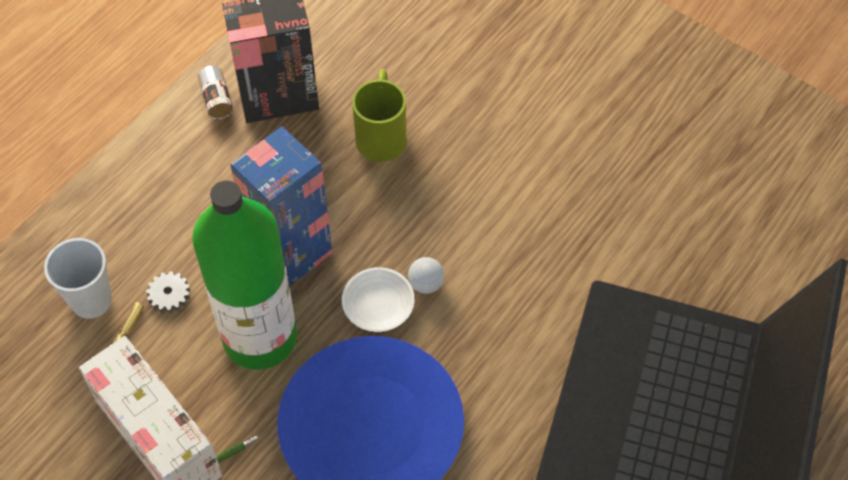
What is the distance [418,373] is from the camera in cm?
155.4

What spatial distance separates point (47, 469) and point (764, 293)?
0.85 metres

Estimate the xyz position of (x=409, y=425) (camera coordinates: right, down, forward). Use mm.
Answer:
(-16, 208, 1530)

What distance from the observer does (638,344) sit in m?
1.57

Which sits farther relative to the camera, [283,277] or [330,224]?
[330,224]

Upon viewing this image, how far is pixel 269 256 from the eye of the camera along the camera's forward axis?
1380mm

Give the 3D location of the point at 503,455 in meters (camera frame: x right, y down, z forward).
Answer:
(0.089, 0.240, 1.516)

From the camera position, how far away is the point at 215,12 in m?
2.74

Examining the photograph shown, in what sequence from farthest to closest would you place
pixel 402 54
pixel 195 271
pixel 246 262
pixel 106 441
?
1. pixel 402 54
2. pixel 195 271
3. pixel 106 441
4. pixel 246 262

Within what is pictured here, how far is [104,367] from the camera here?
1467 millimetres

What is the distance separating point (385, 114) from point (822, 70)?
4.122 ft

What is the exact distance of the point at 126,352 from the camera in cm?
147.6

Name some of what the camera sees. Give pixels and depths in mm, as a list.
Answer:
- bottle [245,278]: 1384 mm
- plug [234,449]: 1511 mm

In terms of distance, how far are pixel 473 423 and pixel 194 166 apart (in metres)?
0.49

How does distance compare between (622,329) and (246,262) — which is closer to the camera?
(246,262)

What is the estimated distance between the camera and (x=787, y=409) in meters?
1.40

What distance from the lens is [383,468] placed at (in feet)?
4.94

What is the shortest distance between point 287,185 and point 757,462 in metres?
0.58
